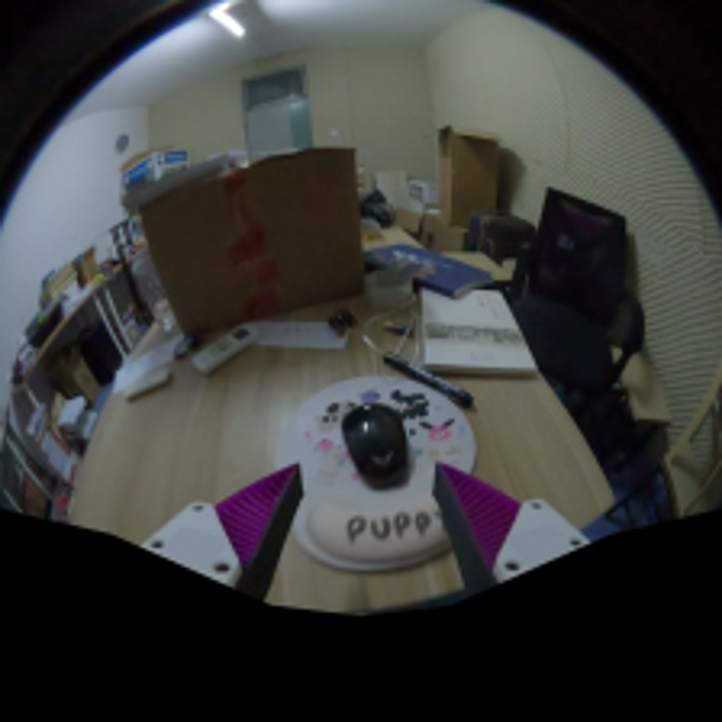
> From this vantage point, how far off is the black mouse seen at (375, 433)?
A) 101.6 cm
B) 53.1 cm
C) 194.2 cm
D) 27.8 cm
D
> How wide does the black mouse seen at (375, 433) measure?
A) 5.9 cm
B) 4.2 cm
A
